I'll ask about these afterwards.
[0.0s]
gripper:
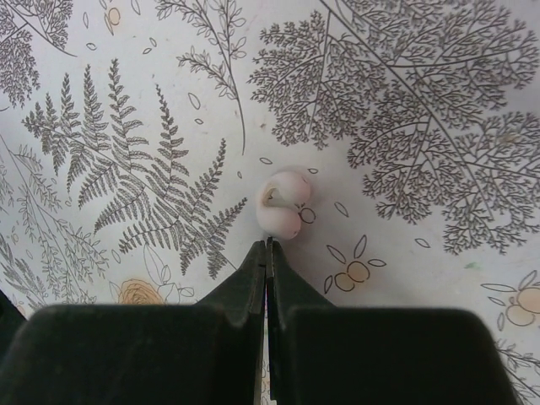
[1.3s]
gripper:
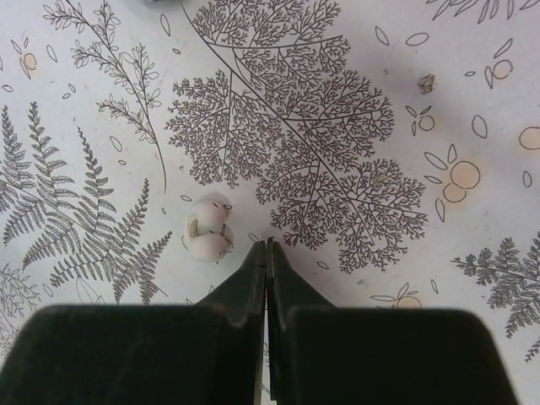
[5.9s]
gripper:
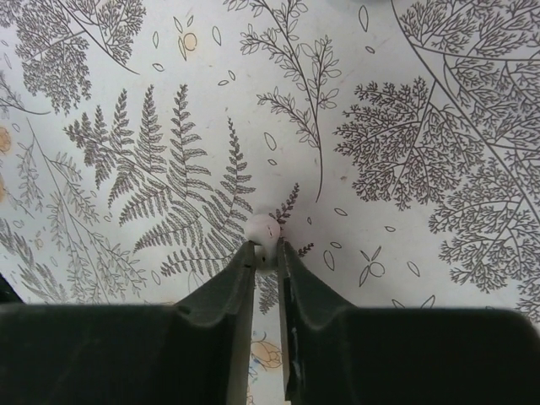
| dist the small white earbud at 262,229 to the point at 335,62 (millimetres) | 77 |
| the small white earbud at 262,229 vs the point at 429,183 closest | point at 429,183 |
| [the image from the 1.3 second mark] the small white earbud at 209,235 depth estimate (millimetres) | 159 |
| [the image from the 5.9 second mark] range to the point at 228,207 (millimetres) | 164 |
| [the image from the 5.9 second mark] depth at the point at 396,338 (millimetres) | 32 |
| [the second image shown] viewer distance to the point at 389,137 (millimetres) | 127 |
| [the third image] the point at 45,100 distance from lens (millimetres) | 193 |
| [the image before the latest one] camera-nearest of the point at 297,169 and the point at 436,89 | point at 436,89 |
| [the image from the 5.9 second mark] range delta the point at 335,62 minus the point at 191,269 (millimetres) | -54 |
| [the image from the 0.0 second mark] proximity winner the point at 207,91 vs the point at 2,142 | point at 207,91 |
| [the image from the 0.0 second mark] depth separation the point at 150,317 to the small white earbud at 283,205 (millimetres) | 111 |
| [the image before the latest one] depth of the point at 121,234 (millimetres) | 173 |
